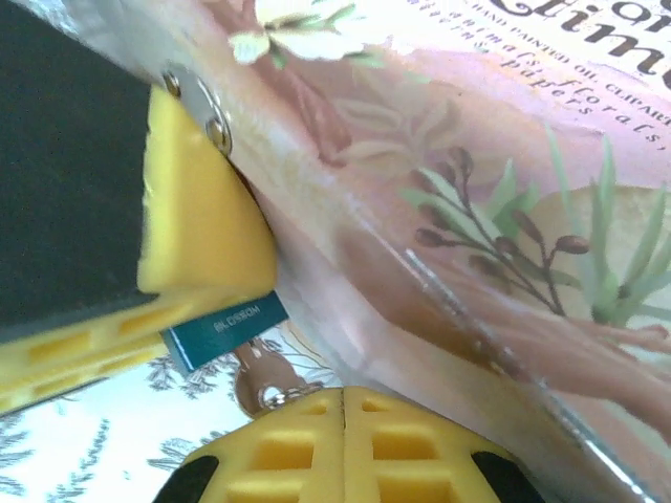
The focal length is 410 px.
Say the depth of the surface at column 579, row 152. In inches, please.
approx. 2.6 in
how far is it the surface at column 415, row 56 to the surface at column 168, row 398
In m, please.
approx. 0.122 m
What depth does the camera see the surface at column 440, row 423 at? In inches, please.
approx. 2.8 in
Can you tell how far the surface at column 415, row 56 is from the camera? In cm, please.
approx. 7.4 cm
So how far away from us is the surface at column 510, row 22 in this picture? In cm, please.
approx. 8.9 cm
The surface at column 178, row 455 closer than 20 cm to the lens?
yep
